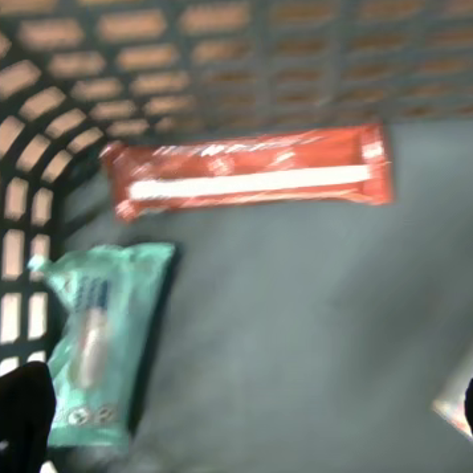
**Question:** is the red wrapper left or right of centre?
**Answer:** Right

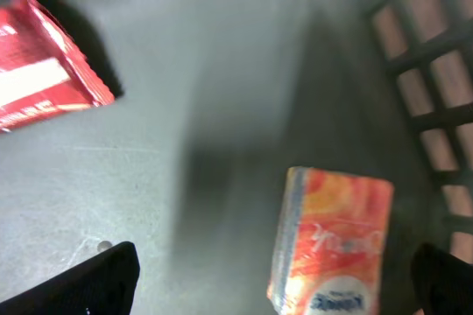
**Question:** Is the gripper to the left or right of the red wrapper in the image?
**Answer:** Right

